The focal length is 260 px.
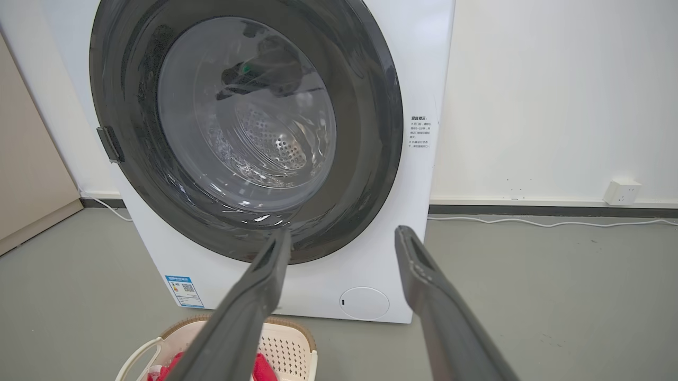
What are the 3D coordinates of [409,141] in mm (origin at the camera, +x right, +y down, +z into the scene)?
(104, -74, 378)

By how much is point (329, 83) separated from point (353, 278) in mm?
372

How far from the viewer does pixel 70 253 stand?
0.919 metres

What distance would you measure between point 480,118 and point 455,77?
0.155 meters

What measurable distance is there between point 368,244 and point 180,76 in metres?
0.415

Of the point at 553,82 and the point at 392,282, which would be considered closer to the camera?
the point at 392,282

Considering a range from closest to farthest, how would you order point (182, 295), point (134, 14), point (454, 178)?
point (134, 14) < point (182, 295) < point (454, 178)

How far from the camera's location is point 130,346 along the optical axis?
586 mm

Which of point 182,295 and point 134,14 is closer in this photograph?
point 134,14

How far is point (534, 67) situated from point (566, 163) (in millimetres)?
346

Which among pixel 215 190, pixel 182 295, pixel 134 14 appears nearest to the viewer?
pixel 134 14

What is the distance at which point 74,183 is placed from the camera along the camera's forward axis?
1201mm

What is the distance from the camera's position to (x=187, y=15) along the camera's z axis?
317mm

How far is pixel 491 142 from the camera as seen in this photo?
82.8cm

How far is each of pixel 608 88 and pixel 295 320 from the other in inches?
42.36

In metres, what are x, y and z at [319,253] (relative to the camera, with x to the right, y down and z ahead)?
(-0.034, 0.108, 0.446)

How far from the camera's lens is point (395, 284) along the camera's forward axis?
519mm

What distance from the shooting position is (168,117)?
416 mm

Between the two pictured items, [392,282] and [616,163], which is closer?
[392,282]

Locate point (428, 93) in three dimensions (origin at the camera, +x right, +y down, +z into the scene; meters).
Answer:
(0.121, -0.133, 0.347)

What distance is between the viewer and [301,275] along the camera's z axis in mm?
535

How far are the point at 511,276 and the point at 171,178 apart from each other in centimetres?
83.1

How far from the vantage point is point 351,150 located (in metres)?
0.357
